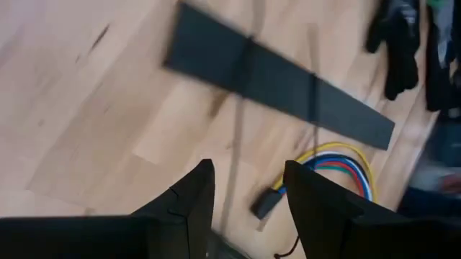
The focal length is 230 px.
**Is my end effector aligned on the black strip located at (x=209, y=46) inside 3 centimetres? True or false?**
false

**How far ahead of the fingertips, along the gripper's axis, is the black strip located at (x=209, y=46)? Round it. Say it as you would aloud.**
ten centimetres

